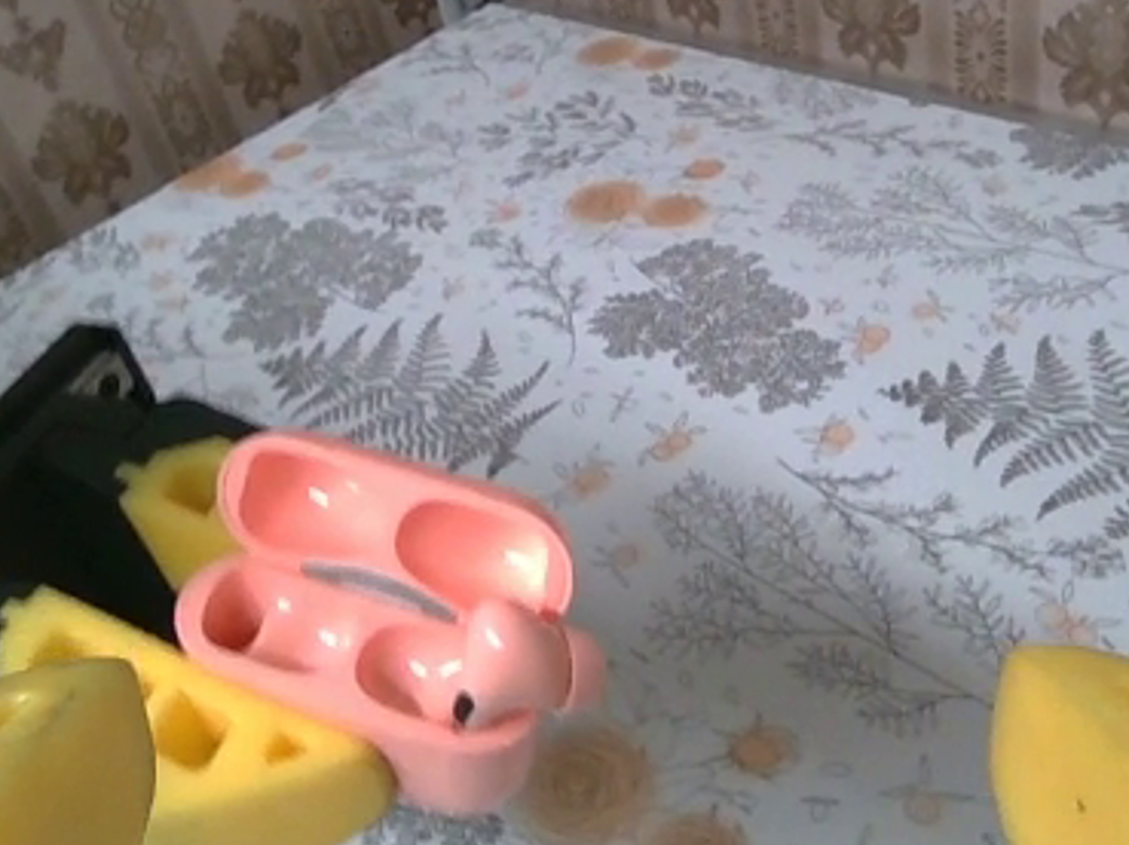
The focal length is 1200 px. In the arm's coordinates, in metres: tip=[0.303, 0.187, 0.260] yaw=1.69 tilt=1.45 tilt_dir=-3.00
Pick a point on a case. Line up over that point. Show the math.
Case: at (380, 638)
Where the gripper would land: below the image
Gap right in the image ≈ -0.042 m
Gap up in the image ≈ 0.068 m
Image right, in the arm's axes = (cos(yaw), sin(yaw)) = (cos(1.69), sin(1.69)) = (-0.119, 0.993)
Image up, in the arm's axes = (-sin(yaw), cos(yaw)) = (-0.993, -0.119)
Move = gap right * image right + gap up * image up = -0.042 * (-0.119, 0.993) + 0.068 * (-0.993, -0.119) = (-0.063, -0.050) m
Target = tip + move = (0.303, 0.187) + (-0.063, -0.050) = (0.240, 0.137) m
Length of the move = sqrt((-0.063)^2 + (-0.050)^2) = 0.080 m
Already lined up (within 0.02 m)? 0.080 >= 0.02, so no
